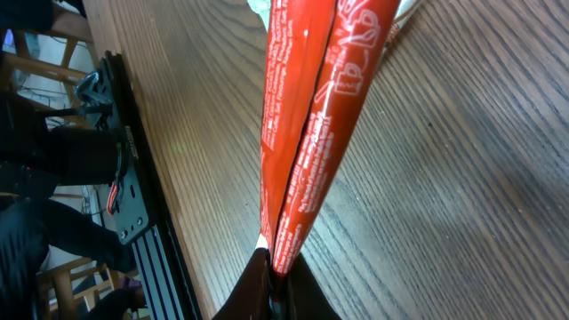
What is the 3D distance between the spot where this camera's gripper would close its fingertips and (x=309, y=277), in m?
0.025

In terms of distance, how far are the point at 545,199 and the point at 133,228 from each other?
0.346 m

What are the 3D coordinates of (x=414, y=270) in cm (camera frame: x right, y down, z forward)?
(7.9, 6.7, 17.1)

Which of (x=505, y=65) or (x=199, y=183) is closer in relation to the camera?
(x=505, y=65)

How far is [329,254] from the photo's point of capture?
20.4cm

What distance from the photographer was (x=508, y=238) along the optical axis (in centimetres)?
14.6

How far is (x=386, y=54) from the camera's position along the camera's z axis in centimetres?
18.4

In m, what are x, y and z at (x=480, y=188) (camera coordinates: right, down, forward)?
(0.106, 0.016, 0.153)

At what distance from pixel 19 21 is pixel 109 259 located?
3.710 ft

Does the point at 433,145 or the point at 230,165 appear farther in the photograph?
the point at 230,165

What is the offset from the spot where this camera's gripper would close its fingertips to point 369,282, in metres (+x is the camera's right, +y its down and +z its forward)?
(0.057, 0.045, 0.092)

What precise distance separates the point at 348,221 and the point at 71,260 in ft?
3.856

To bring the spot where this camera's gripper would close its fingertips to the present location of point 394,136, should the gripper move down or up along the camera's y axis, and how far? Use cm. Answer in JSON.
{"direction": "up", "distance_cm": 4.9}

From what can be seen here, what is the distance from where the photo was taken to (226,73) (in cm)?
27.2

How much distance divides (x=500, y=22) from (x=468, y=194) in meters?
0.092

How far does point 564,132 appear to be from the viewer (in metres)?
0.135

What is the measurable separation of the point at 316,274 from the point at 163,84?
26.9cm

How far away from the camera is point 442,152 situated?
6.47 inches

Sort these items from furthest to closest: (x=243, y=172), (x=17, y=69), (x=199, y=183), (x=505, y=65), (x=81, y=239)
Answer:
(x=17, y=69) > (x=81, y=239) > (x=199, y=183) > (x=243, y=172) > (x=505, y=65)

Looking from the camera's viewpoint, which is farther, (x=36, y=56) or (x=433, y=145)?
(x=36, y=56)

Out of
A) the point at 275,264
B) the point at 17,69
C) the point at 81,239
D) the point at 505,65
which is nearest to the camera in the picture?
the point at 275,264

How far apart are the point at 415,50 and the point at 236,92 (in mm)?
152

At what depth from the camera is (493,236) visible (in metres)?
0.149

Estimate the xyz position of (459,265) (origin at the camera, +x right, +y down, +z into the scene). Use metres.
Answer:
(0.098, 0.059, 0.158)

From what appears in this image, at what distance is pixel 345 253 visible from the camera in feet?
0.647

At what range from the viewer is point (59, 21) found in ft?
4.341

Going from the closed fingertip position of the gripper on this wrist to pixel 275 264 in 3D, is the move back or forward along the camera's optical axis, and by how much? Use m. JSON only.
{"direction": "back", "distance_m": 0.017}
